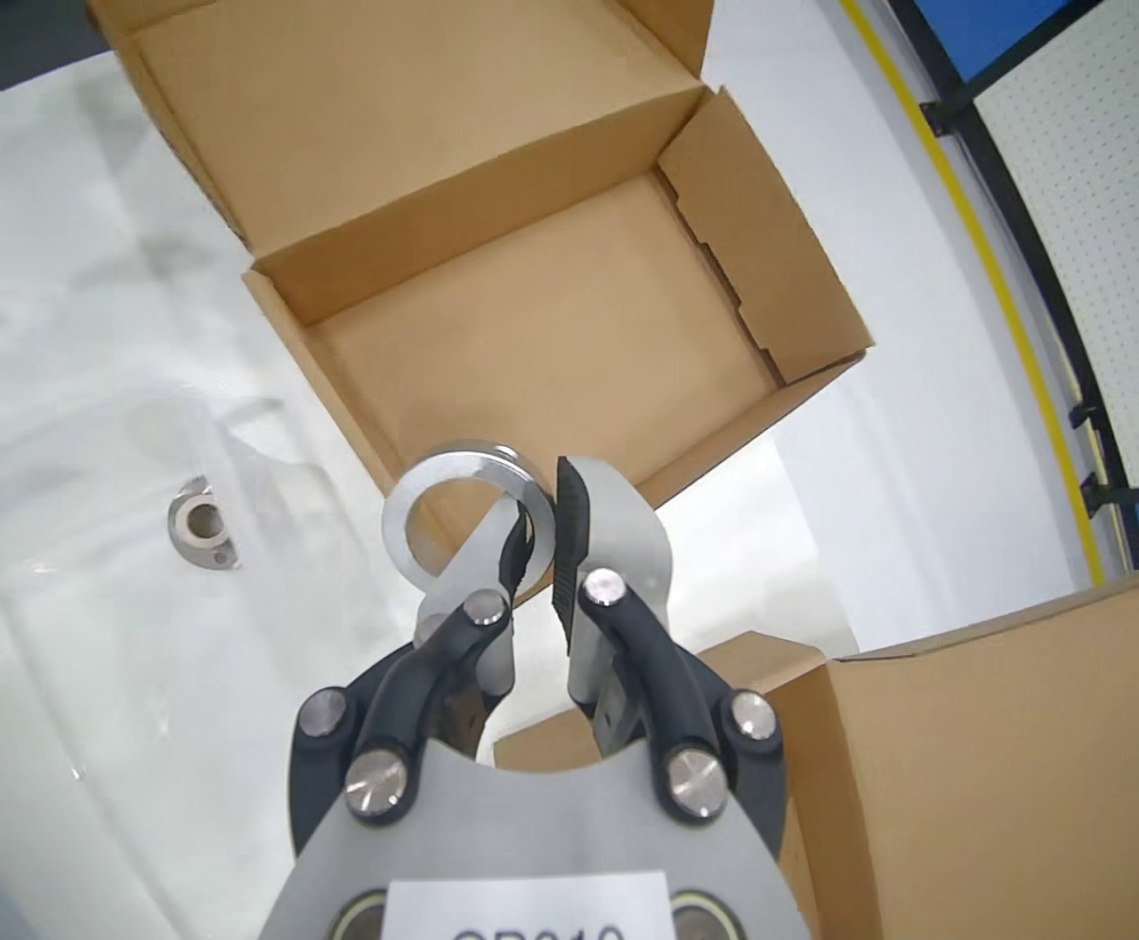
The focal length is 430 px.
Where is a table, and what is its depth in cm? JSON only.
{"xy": [108, 356], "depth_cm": 24.0}
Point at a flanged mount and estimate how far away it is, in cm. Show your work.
Pixel: (203, 533)
Opposite edges: (182, 491), (212, 570)
Size in the image = √((212 − 182)² + (570 − 491)²) = 85 px
Real size ≈ 5.0 cm
Depth = focal length × real size ÷ size in the image = 430 × 5.0 ÷ 85 = 25.3 cm
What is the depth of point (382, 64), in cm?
24.3
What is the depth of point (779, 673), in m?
0.247
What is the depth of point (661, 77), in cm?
28.1
